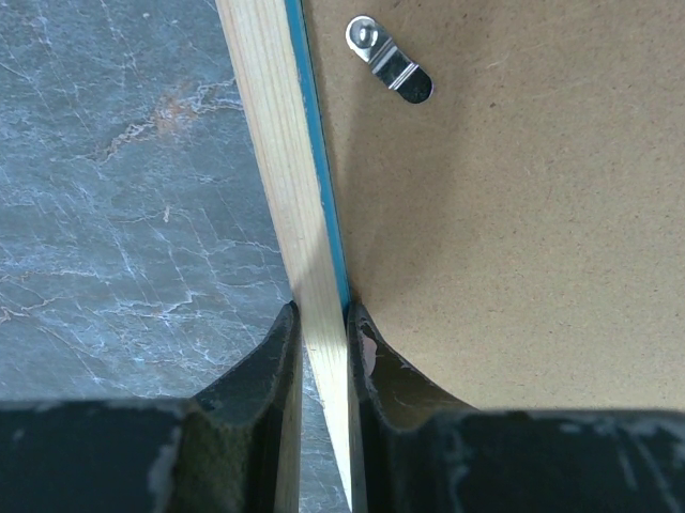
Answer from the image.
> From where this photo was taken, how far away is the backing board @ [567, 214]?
12.4 cm
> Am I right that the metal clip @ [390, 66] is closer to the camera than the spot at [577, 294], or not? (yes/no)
Yes
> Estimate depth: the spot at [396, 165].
12.5 cm
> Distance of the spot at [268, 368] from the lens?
9.2 cm
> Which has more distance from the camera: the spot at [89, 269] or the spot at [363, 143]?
The spot at [89, 269]
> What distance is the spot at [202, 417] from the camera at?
3.9 cm
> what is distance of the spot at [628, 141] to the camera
11.0 cm
